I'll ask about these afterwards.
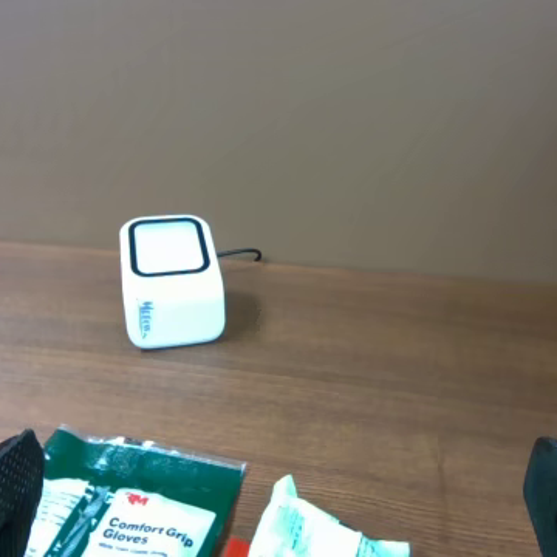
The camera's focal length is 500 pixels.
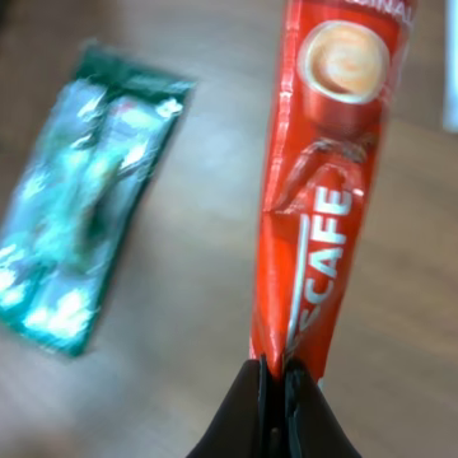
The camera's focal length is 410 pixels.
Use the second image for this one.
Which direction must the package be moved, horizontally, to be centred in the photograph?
right
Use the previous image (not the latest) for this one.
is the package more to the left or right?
left
